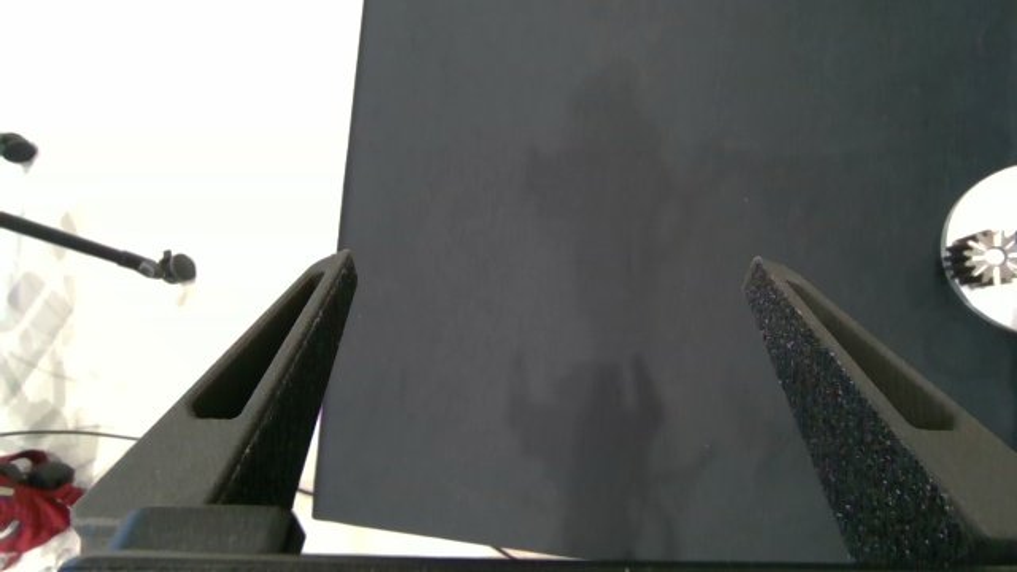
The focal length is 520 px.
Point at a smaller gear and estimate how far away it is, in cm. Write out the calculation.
Location: (979, 259)
Opposite edges: (980, 232), (980, 286)
Apparent span = 286 - 232 = 54 px
Physical span ≈ 4.2 cm
Depth = focal length * physical span / apparent span = 520 * 4.2 / 54 = 40.4 cm
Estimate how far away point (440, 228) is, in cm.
49.8
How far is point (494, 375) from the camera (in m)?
0.475
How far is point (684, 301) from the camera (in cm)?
45.2
